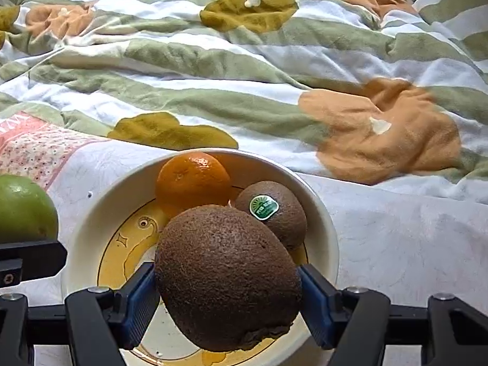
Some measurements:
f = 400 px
Q1. Edge to edge, how wide is the fuzzy brown kiwi at (229,286)? No need to be exact. Tell me briefly.
A1. That'd be about 4 cm.

Q2. What's the distance to the bowl at (116,235) from the camera position? No need to be exact. Tell me briefly.
A2. The camera is 32 cm from the bowl at (116,235).

Q3. Say the depth of the fuzzy brown kiwi at (229,286). No need to be exact. Tell me briefly.
A3. The camera is 12 cm from the fuzzy brown kiwi at (229,286).

